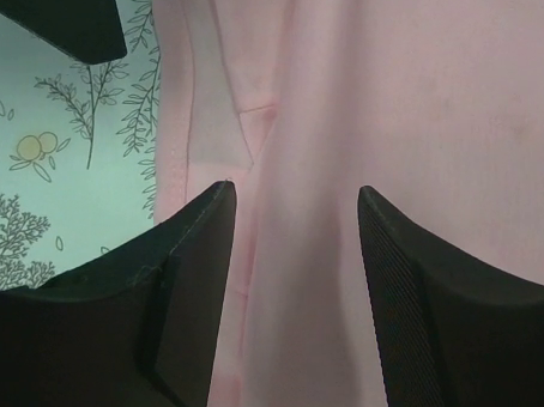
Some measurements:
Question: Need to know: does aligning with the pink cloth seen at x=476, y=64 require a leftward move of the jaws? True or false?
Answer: false

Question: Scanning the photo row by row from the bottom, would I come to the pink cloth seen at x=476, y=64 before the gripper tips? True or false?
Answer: False.

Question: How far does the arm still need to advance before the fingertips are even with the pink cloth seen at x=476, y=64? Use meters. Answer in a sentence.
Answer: Looking down the gripper's axis, the fingertips are behind the pink cloth seen at x=476, y=64 by 0.060 m.

